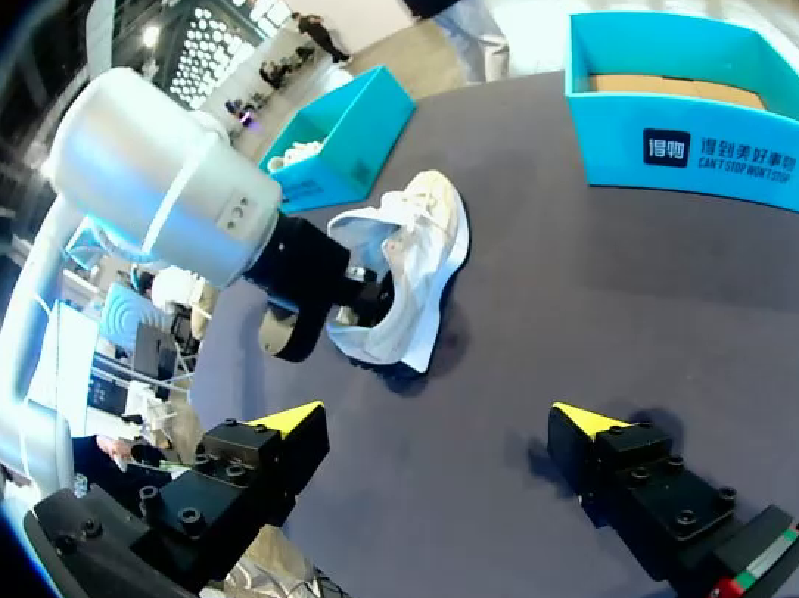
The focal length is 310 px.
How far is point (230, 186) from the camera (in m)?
0.159
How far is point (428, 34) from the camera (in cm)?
326.4
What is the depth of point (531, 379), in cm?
30.5
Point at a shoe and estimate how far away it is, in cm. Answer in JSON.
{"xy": [416, 265], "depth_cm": 34.2}
